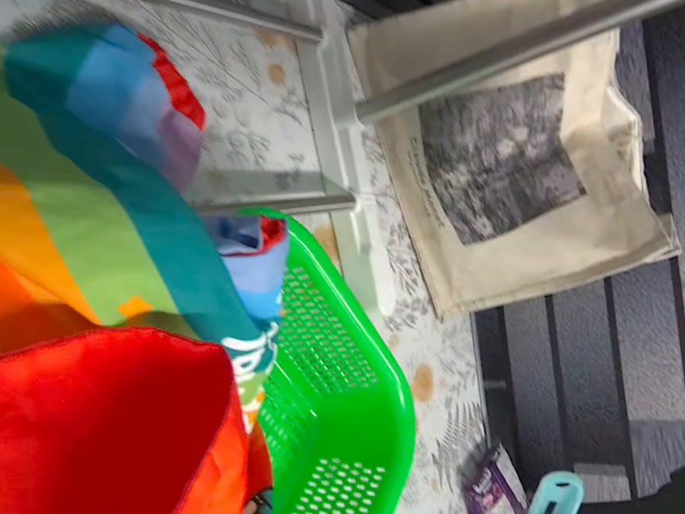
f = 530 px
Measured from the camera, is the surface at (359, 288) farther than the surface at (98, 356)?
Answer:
Yep
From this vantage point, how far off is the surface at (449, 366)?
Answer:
0.717 meters
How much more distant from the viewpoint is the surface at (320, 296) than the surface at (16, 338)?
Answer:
0.168 meters
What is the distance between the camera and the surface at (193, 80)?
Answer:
0.488 meters
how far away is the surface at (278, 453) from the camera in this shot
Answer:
0.486 meters
